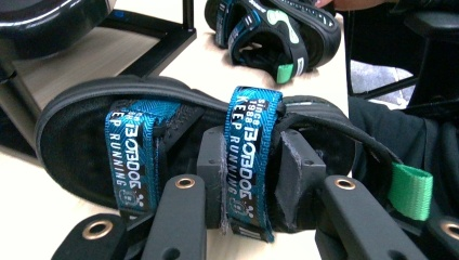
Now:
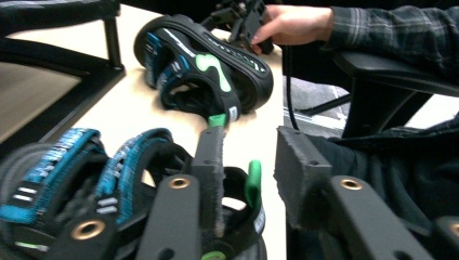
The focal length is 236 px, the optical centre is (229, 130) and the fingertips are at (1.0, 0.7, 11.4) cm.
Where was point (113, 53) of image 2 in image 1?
[187, 17]
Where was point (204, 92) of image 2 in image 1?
[269, 50]
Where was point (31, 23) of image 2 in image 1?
out of view
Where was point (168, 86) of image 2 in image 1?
[239, 39]
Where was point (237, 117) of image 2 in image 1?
[302, 72]
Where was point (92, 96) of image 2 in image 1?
[173, 52]
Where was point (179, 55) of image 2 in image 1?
[250, 11]
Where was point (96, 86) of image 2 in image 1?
[175, 43]
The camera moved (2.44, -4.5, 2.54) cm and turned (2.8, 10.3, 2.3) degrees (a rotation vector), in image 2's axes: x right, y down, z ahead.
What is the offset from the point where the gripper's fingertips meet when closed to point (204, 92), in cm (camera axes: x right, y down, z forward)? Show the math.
In image 1: (269, 50)
Lens distortion: small
Without the rotation = (269, 50) rotated by (-2.8, -10.3, -2.3) degrees = (223, 63)
Parallax in y = 63 - 92 = -29 px
Pixels from centre = 63 - 130 = -67 px
Depth = (focal length · move down - pixels from centre · move ahead) / parallax = (236 · (-4.5) - (-67) · 2.54) / (-29) = (-1062 - (-170.18)) / (-29) = -891.82 / (-29) = 30.8 cm
Right of the camera = (x - centre x) · depth / focal length = (204 - 229) · 30.8 / 236 = -3.3 cm
Down from the camera = (y - centre y) · depth / focal length = (92 - 130) · 30.8 / 236 = -5.0 cm
Offset = (right, down, depth) - fingertips = (-3.3, -5.0, 30.8) - (1.0, 0.7, 11.4) = (-4.3, -5.7, 19.4) cm
If I closed now, would that point be between the fingertips? no
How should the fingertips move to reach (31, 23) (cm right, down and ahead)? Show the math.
In image 1: out of view, so can't triangulate
Depth by eye ≈ 17.5 cm
Right of the camera = (x - centre x) · depth / focal length = (31 - 229) · 17.5 / 236 = -14.7 cm
Down from the camera = (y - centre y) · depth / focal length = (23 - 130) · 17.5 / 236 = -7.9 cm
Offset = (right, down, depth) - fingertips = (-14.7, -7.9, 17.5) - (1.0, 0.7, 11.4) = (-15.7, -8.6, 6.1) cm
If I closed now, would that point be between the fingertips? no
